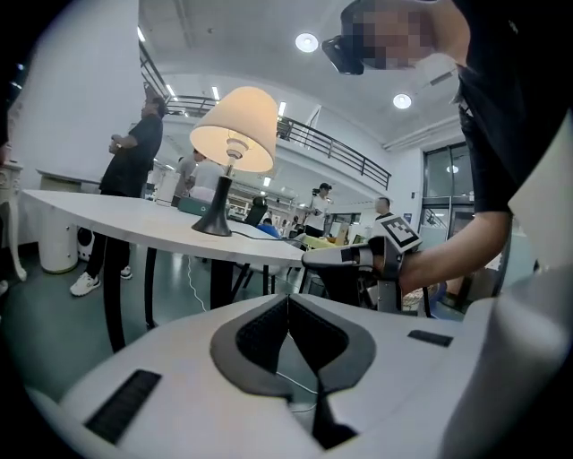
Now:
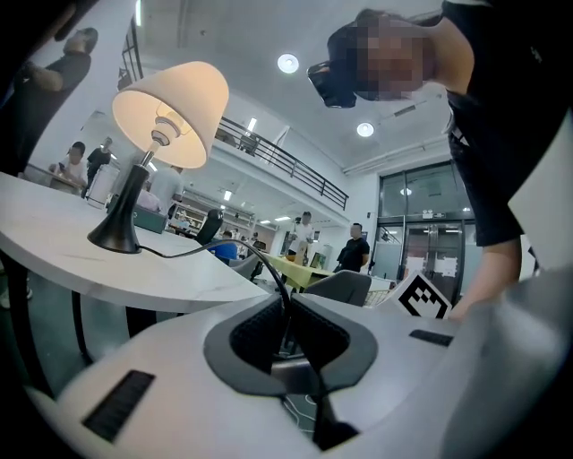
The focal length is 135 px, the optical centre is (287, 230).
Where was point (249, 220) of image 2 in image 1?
[289, 204]
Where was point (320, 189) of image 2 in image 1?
[360, 168]
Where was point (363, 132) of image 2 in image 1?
[400, 104]
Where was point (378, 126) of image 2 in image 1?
[415, 97]
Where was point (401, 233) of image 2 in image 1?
[447, 216]
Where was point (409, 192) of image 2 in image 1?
[456, 169]
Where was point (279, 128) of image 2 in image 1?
[311, 108]
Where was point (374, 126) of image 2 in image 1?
[411, 97]
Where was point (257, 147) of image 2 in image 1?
[291, 131]
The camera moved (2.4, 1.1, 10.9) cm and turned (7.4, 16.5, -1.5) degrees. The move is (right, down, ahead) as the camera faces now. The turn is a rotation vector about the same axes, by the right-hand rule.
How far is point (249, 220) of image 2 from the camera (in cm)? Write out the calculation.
In image 1: (289, 204)
Lens distortion: small
Corrected for the turn = (289, 204) rotated by (-7.4, -16.5, 1.5) degrees = (250, 221)
Disparity in x = 250 - 249 = 1 px, too small to triangulate
Depth: about 348.0 cm
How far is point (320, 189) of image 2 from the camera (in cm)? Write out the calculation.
In image 1: (360, 168)
Lens distortion: too large to triangulate
Depth: about 451.5 cm
